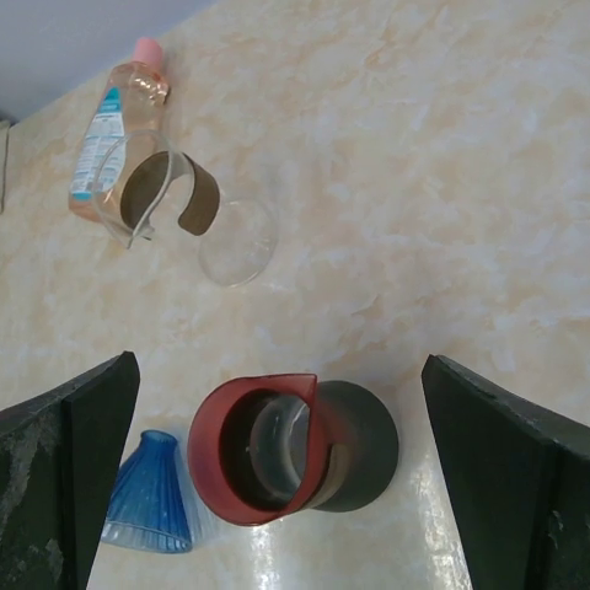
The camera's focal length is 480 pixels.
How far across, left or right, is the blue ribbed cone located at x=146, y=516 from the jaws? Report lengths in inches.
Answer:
Looks like 4.1 in left.
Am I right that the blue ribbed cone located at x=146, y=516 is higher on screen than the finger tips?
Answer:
No.
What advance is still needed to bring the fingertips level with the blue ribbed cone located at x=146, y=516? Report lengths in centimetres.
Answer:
I'd say 2.5 cm.
